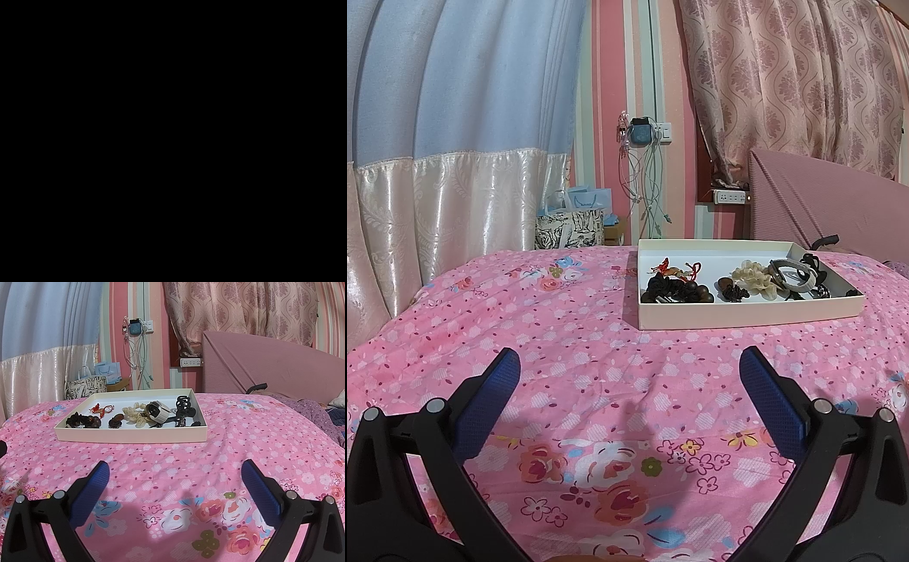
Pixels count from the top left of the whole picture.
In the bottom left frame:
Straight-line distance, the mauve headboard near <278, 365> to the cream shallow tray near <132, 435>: 1.206 m.
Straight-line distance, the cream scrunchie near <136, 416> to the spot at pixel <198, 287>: 1.016 m.
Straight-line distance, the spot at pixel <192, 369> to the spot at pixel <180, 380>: 0.122 m.
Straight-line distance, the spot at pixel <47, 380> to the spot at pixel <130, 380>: 0.665 m.
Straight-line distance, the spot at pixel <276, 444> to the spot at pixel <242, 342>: 0.957 m.
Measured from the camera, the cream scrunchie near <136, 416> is 0.372 m away.
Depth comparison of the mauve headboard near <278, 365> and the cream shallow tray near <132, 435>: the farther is the mauve headboard.
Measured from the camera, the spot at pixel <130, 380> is 1.164 m away.
